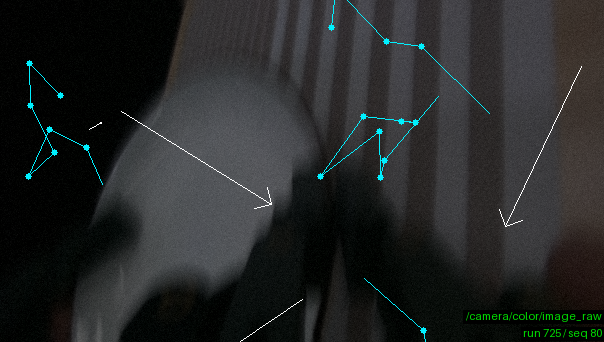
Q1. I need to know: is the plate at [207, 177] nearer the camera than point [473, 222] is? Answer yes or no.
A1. no

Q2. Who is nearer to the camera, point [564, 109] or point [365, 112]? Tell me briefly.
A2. Point [564, 109], by the look of it.

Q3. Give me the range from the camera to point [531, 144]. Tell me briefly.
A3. Looks like 10.2 cm.

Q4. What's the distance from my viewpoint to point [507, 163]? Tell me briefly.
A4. That's 10.5 cm.

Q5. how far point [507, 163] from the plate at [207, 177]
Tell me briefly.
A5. They're about 14.6 cm apart.

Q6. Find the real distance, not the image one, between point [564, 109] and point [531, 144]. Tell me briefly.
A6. Estimated: 1.4 cm.

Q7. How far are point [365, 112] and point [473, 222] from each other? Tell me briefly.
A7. About 6.9 cm.

